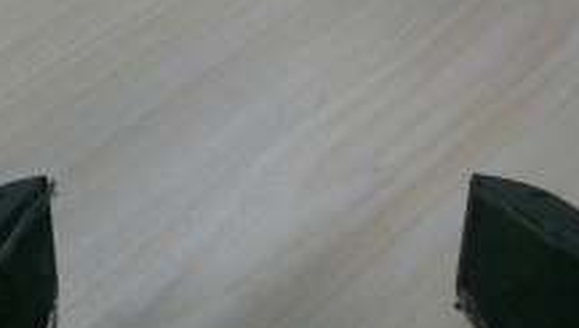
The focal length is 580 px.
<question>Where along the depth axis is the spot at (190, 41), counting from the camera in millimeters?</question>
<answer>163 mm</answer>
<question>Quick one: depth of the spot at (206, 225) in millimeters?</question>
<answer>137 mm</answer>
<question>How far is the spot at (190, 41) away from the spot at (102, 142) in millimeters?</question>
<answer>41 mm</answer>
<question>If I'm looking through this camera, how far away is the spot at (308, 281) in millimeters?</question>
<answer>135 mm</answer>
